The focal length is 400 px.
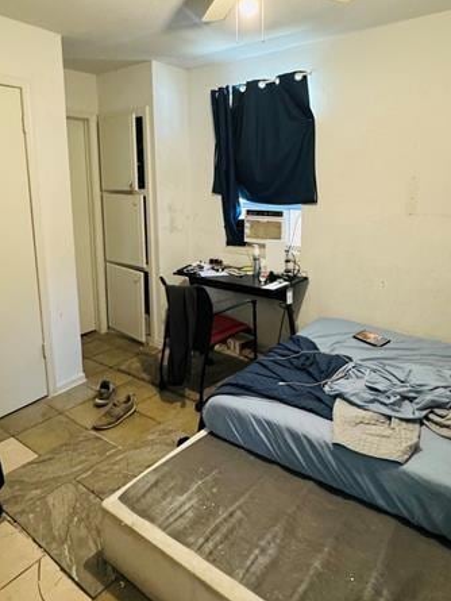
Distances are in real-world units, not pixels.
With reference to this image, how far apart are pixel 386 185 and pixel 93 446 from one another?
8.26 feet

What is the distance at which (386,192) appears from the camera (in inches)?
106

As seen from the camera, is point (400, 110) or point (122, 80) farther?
point (122, 80)

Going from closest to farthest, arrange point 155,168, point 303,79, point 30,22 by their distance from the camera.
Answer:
point 30,22, point 303,79, point 155,168

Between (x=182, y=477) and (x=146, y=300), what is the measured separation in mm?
2243

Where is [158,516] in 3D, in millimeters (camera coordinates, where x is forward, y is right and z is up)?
(1611, -237, -753)

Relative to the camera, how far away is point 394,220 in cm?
271

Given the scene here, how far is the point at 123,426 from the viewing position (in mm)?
2726

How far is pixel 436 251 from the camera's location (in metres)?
2.59

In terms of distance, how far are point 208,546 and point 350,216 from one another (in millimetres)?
2245

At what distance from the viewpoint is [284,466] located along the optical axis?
1842 mm

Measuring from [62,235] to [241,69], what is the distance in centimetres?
200

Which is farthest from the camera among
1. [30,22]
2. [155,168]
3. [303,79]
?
[155,168]

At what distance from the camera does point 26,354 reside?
113 inches

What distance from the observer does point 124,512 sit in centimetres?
164

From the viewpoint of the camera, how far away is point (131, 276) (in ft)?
12.6

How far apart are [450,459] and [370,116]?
2.16m

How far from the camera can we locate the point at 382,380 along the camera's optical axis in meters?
2.07

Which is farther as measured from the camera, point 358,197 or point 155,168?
point 155,168

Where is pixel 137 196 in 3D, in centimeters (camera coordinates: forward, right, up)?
(352, -80, 98)

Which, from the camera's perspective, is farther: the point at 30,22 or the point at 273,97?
the point at 273,97

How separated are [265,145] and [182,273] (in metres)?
1.29

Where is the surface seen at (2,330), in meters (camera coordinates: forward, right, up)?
(2.69, -1.44, -0.15)
